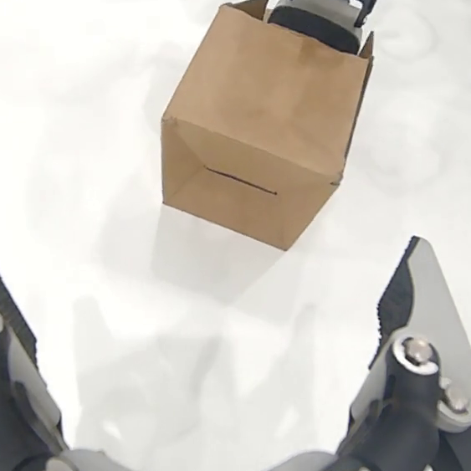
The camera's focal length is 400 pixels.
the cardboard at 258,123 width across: 8.2 cm
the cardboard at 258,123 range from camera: 17.8 cm
